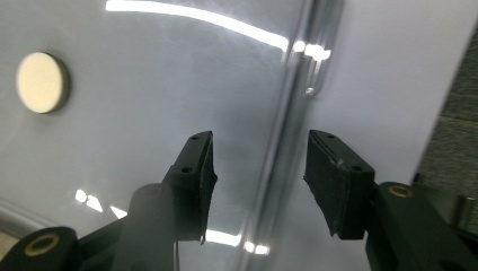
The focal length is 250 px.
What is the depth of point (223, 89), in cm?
11.6
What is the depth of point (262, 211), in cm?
11.6
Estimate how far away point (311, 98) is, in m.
0.10
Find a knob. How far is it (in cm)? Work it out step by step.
Location: (41, 82)
Edge pixels: (43, 52), (43, 113)
Size in pixels = 113 - 52 = 61 px
Actual size ≈ 3.5 cm
Distance from the camera = focal length * actual size / size in pixels = 250 * 3.5 / 61 = 14.3 cm
